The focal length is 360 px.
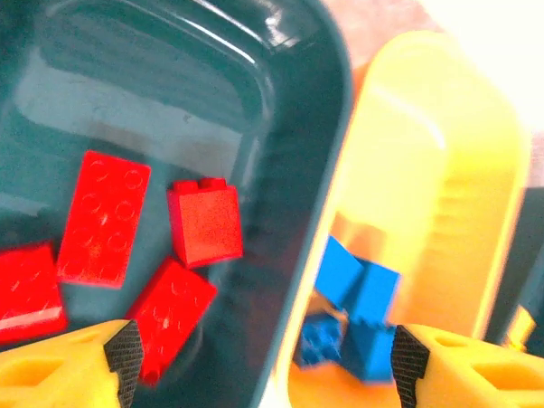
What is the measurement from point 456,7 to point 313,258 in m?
0.28

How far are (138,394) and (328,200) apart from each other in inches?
6.12

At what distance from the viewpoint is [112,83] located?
189mm

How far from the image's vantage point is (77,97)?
0.18m

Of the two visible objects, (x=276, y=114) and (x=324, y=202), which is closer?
(x=324, y=202)

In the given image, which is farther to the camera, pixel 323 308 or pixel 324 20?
pixel 323 308

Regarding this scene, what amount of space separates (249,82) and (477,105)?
0.545 ft

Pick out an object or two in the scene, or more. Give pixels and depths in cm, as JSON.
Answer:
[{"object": "dark teal tub", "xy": [297, 80], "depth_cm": 20.4}, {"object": "orange tub", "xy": [451, 171], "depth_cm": 30.3}]

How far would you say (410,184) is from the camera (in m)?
0.30

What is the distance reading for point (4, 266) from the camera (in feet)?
0.52

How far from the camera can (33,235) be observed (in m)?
0.18

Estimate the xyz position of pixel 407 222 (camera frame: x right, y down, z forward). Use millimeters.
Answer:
(113, 16, 300)

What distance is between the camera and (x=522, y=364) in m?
0.07

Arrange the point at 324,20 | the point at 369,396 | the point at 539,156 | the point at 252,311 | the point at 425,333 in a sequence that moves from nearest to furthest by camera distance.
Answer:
the point at 425,333, the point at 324,20, the point at 252,311, the point at 369,396, the point at 539,156

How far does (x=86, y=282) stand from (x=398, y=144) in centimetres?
24.0

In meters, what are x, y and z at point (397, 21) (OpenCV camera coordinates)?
(0.098, -0.143, 0.281)

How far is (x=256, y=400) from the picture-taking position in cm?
17.3

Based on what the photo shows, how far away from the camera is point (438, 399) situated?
71 millimetres
